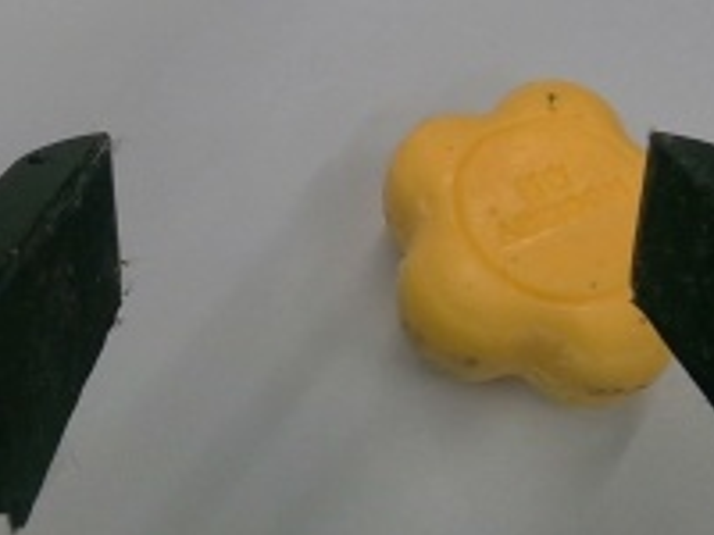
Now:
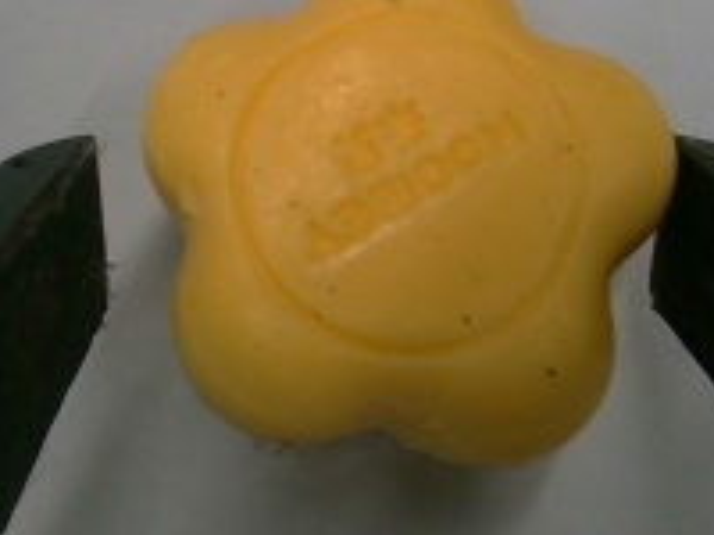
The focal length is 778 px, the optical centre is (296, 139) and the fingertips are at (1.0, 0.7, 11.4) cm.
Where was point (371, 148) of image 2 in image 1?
[538, 187]
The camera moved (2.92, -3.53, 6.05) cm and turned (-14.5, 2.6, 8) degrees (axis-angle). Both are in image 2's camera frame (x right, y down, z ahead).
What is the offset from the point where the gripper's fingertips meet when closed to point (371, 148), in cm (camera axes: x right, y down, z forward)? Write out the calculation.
In image 1: (538, 187)
Lens distortion: small
With the camera's turn undone = (538, 187) rotated by (14.5, -2.6, -8) degrees = (495, -43)
Parallax in y = -43 − 148 = -191 px
Pixels from centre = -43 − 139 = -182 px
Depth = (focal length × move down − pixels from centre × move ahead) / parallax = (778 × (-3.53) − (-182) × 6.05) / (-191) = (-2746.34 − (-1101.1)) / (-191) = -1645.24 / (-191) = 8.6 cm
Right of the camera = (x − centre x) × depth / focal length = (371 − 296) × 8.6 / 778 = 0.8 cm
Down from the camera = (y − centre y) × depth / focal length = (148 − 139) × 8.6 / 778 = 0.1 cm
From the fingertips = (right, down, depth) − fingertips = (0.8, 0.1, 8.6) − (1.0, 0.7, 11.4) = (-0.2, -0.6, -2.8) cm
If I closed now, would that point be between the fingertips? maybe
